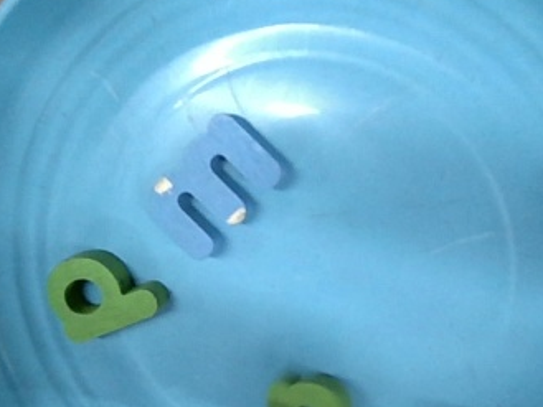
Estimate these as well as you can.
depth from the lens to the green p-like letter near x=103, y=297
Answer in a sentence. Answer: The camera sees the green p-like letter near x=103, y=297 at a depth of 18.6 centimetres.
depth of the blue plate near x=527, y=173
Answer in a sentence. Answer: Seen from the camera, the blue plate near x=527, y=173 lies at a depth of 16.1 centimetres.
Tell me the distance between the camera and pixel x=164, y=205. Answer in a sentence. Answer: Pixel x=164, y=205 lies at roughly 17.6 centimetres from the camera.
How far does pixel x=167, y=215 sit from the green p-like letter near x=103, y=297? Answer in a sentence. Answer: A string stretched from the green p-like letter near x=103, y=297 to pixel x=167, y=215 would measure 3.3 centimetres.
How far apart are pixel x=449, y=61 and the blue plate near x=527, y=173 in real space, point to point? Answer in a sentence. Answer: The distance of pixel x=449, y=61 from the blue plate near x=527, y=173 is about 3.5 centimetres.
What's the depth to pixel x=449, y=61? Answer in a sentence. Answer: The distance between the camera and pixel x=449, y=61 comes out to 16.0 centimetres.
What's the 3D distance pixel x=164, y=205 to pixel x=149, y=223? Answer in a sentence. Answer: As the crow flies, pixel x=164, y=205 to pixel x=149, y=223 is 1.3 centimetres.
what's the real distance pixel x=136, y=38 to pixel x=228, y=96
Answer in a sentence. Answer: A straight line from pixel x=136, y=38 to pixel x=228, y=96 would be 2.8 centimetres long.
